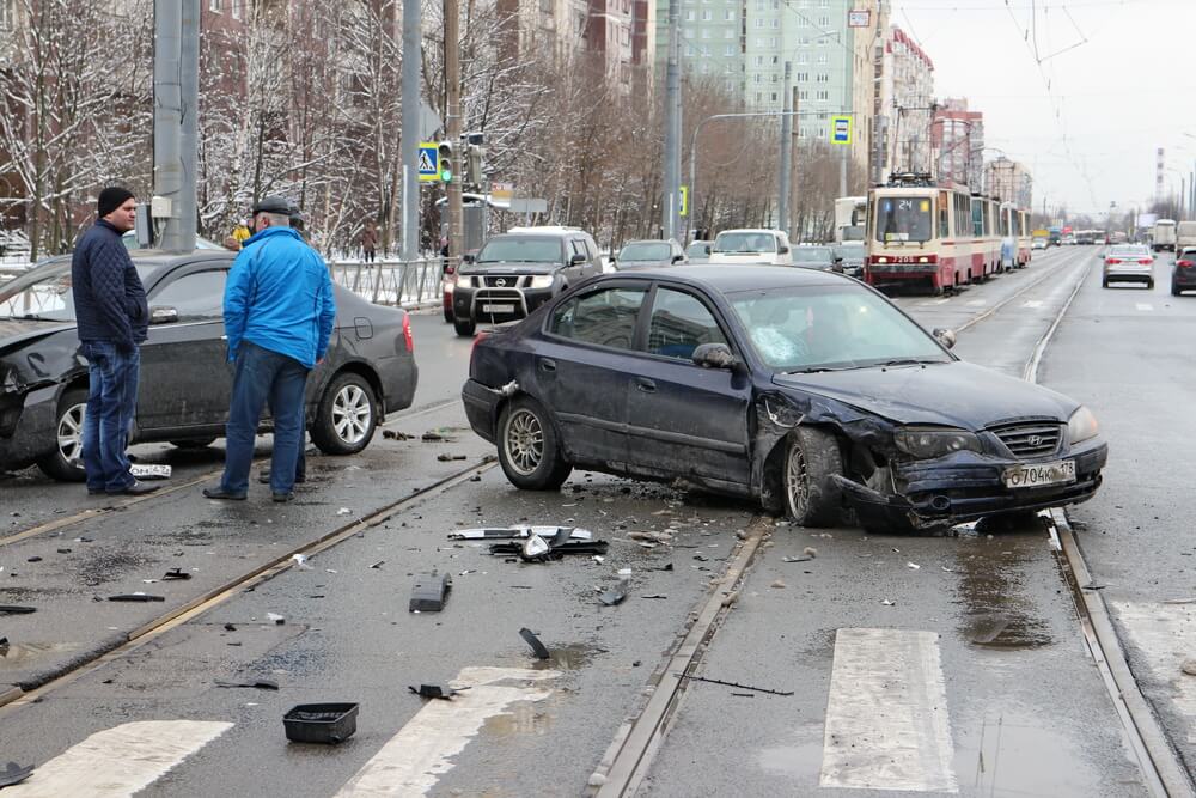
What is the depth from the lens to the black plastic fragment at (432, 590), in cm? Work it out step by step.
Edges: (410, 592), (451, 592)
Actual size across the line of sight ≈ 17.5 cm
Size in the image = 451 − 410 = 41 px
Focal length ≈ 1700 px
Distance from the camera = focal length × actual size / size in the image = 1700 × 17.5 / 41 = 725.6 cm
